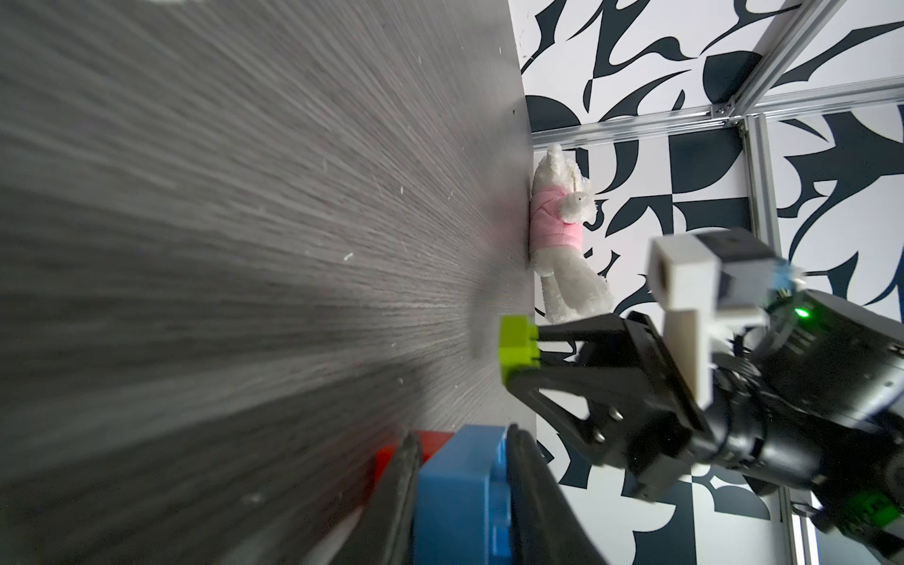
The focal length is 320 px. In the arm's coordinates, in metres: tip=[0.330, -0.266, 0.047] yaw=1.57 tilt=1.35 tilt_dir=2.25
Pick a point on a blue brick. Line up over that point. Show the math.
Blue brick: at (460, 495)
Where the gripper would land: (371, 442)
Offset right in the image ≈ -0.017 m, after correcting for the viewing angle (in raw pixels, the point is right of the landing spot)
Offset up in the image ≈ -0.004 m
Image right, in the arm's axes = (cos(yaw), sin(yaw)) = (cos(1.57), sin(1.57)) = (0.001, 1.000)
Image up, in the arm's axes = (-sin(yaw), cos(yaw)) = (-1.000, 0.001)
Move = offset right * image right + offset up * image up = -0.017 * (0.001, 1.000) + (-0.004) * (-1.000, 0.001) = (0.004, -0.017) m
New position = tip + move = (0.330, -0.266) + (0.004, -0.017) = (0.334, -0.283) m
Distance to move = sqrt(0.004^2 + (-0.017)^2) = 0.017 m
Already lined up (within 0.02 m)? 0.017 < 0.02, so yes
